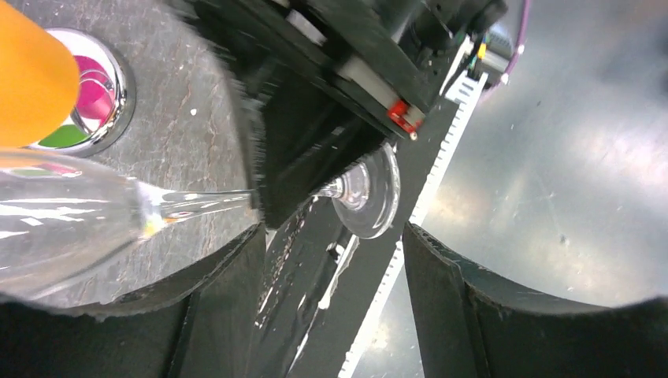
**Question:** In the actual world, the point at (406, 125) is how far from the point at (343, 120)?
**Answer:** It comes to 1.0 inches.

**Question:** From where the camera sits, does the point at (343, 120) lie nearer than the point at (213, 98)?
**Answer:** Yes

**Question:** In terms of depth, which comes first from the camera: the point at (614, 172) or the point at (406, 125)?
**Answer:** Should be the point at (406, 125).

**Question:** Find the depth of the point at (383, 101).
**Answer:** Roughly 4.9 inches.

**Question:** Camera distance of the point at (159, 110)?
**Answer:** Maybe 15.5 inches.

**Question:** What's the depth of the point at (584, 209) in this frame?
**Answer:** That's 16.5 inches.

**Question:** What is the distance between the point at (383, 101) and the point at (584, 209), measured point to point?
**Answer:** The distance is about 16.3 inches.

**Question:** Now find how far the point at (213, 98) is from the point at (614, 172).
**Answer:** I'd say 19.7 inches.

